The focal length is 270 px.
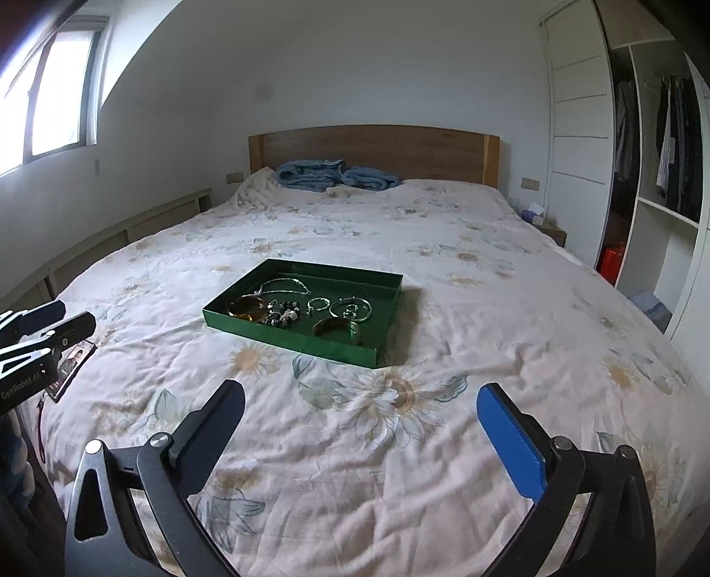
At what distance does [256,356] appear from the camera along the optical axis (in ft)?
1.18

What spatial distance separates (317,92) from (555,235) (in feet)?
6.53

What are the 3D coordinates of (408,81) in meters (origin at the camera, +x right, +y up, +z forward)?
(0.335, 1.584, 1.467)

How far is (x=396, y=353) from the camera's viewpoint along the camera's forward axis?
368mm

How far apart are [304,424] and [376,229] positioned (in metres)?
0.74

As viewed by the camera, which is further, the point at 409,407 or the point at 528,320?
the point at 528,320

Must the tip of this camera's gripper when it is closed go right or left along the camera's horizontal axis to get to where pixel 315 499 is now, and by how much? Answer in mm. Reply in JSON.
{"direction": "left", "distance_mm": 42}

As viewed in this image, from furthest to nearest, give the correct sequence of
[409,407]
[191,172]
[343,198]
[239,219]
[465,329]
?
[191,172], [343,198], [239,219], [465,329], [409,407]

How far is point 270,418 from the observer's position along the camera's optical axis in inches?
10.65

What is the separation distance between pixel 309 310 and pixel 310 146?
171.9cm

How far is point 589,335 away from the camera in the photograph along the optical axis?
1.217ft

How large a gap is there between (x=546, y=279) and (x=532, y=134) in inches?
69.47

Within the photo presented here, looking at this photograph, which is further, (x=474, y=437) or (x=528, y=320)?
(x=528, y=320)

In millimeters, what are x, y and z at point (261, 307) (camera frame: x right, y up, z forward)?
(-175, -8, 456)

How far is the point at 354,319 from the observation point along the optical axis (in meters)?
0.43

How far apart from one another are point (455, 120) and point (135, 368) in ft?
7.05

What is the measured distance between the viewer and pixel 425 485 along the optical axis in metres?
0.21

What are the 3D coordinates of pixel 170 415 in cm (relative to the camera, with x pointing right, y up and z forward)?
(-23.7, -14.0, 25.8)

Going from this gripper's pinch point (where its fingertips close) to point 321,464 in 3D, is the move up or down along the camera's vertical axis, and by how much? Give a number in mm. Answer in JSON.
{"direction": "down", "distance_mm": 118}

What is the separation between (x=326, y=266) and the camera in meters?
0.55

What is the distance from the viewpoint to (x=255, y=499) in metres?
0.19

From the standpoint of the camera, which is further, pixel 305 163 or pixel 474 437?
pixel 305 163

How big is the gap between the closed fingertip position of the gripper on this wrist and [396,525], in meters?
0.16

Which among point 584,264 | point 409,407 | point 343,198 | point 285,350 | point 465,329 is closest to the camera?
point 409,407

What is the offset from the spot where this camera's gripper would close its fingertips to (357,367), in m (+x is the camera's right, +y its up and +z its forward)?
(-0.006, -0.046, 0.216)

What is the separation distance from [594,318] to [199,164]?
2.54 m

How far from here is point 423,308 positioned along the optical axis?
1.524 feet
